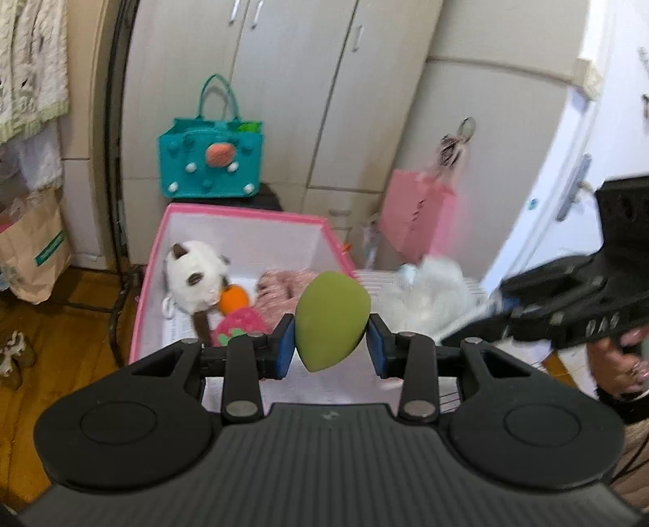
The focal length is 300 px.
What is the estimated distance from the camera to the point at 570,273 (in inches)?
6.63

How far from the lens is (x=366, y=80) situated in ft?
3.21

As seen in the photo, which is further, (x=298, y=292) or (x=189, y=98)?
(x=189, y=98)

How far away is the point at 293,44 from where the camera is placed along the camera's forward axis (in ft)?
2.69

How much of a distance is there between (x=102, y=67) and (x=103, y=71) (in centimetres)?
1.8

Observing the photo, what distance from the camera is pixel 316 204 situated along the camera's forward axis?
1.24m

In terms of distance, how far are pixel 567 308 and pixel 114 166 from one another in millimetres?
1229

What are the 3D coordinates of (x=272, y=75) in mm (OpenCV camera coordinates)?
(-181, -573, 865)

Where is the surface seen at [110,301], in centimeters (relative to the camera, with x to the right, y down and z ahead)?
(-92.8, 21.9, 103.4)

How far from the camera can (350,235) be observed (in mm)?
1377

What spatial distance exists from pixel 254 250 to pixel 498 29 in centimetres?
101.0

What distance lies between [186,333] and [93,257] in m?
1.20

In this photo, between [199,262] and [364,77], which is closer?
[199,262]

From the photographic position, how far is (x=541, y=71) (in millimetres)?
554

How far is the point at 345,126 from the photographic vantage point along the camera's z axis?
1073mm

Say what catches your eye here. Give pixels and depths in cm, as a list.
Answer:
- green egg-shaped sponge [331, 320]: 13.7 cm
- pink paper bag [417, 219]: 96.8 cm
- strawberry plush [239, 324]: 29.5 cm
- pink box [243, 213]: 36.2 cm
- puff [426, 298]: 16.9 cm

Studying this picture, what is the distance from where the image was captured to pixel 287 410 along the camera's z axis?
60 millimetres

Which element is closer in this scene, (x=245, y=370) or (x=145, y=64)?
(x=245, y=370)
